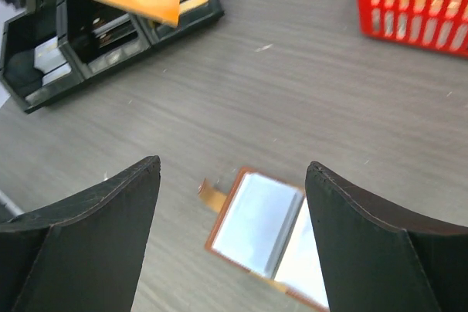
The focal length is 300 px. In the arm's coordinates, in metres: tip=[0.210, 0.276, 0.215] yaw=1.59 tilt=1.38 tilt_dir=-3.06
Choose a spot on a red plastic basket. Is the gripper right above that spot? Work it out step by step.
Red plastic basket: at (416, 1)
Where the gripper would land: (294, 231)
Error right in the picture ≈ 0.153 m
Error up in the picture ≈ 0.204 m
Picture right, in the arm's axes = (cos(yaw), sin(yaw)) = (cos(1.59), sin(1.59)) = (-0.019, 1.000)
Picture up, in the arm's axes = (-sin(yaw), cos(yaw)) = (-1.000, -0.019)
Move = error right × picture right + error up × picture up = 0.153 × (-0.019, 1.000) + 0.204 × (-1.000, -0.019) = (-0.207, 0.149) m
Goal = tip + move = (0.210, 0.276) + (-0.207, 0.149) = (0.003, 0.425) m
Distance to move = √((-0.207)² + 0.149²) = 0.255 m
Lined up (within 0.02 m)? 0.255 ≥ 0.02, so no
